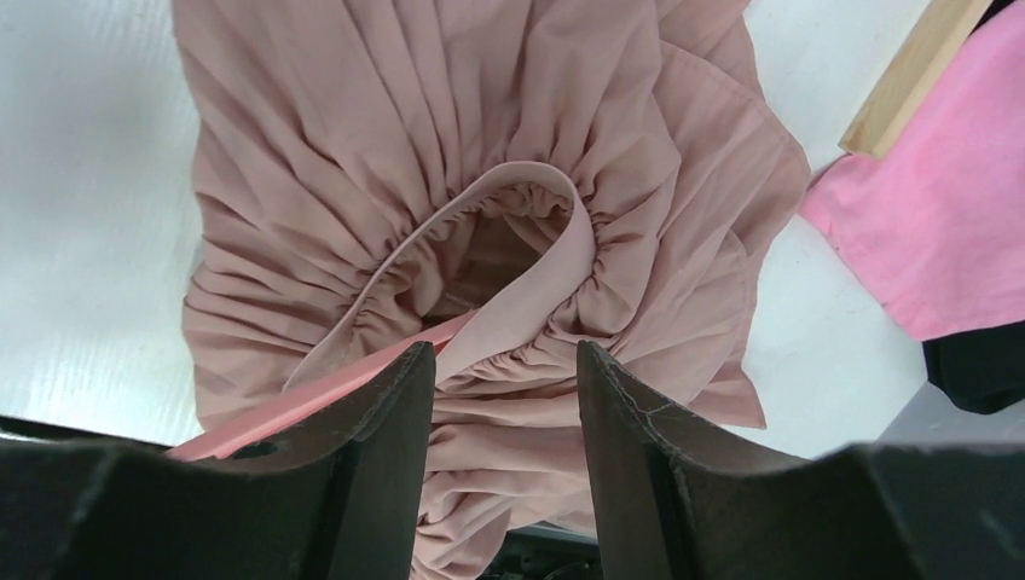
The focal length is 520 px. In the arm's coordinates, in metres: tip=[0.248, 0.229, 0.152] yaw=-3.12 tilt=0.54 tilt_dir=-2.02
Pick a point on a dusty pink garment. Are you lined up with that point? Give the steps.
Dusty pink garment: pixel (371, 97)
Spot straight below the gripper: (444, 234)
Offset right in the image ≈ -0.028 m
Offset up in the image ≈ 0.063 m
Image right, in the arm's axes = (cos(yaw), sin(yaw)) = (cos(-3.12), sin(-3.12)) = (-1.000, -0.022)
Image up, in the arm's axes = (-sin(yaw), cos(yaw)) = (0.022, -1.000)
Move = offset right * image right + offset up * image up = -0.028 * (-1.000, -0.022) + 0.063 * (0.022, -1.000) = (0.029, -0.062) m
New position = tip + move = (0.248, 0.229) + (0.029, -0.062) = (0.277, 0.167) m
Length of the move = sqrt(0.029^2 + (-0.062)^2) = 0.068 m
Lined up (within 0.02 m)? 0.068 >= 0.02, so no
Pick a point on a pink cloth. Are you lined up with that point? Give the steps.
Pink cloth: pixel (916, 212)
Spot straight below the gripper: (444, 234)
Offset right in the image ≈ 0.324 m
Offset up in the image ≈ -0.015 m (as if seen from straight overhead; perspective puts the point's pixel above the landing spot)
Image right, in the arm's axes = (cos(yaw), sin(yaw)) = (cos(-3.12), sin(-3.12)) = (-1.000, -0.022)
Image up, in the arm's axes = (-sin(yaw), cos(yaw)) = (0.022, -1.000)
Move = offset right * image right + offset up * image up = 0.324 * (-1.000, -0.022) + (-0.015) * (0.022, -1.000) = (-0.324, 0.008) m
New position = tip + move = (0.248, 0.229) + (-0.324, 0.008) = (-0.076, 0.237) m
Length of the move = sqrt((-0.324)^2 + 0.008^2) = 0.324 m
Lined up (within 0.02 m)? 0.324 >= 0.02, so no
